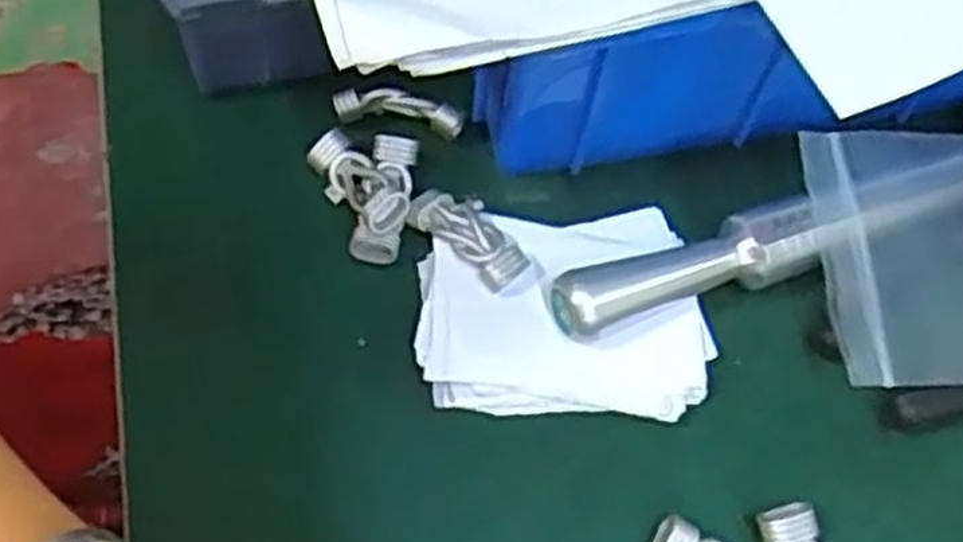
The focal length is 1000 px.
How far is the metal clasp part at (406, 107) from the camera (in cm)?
33.8
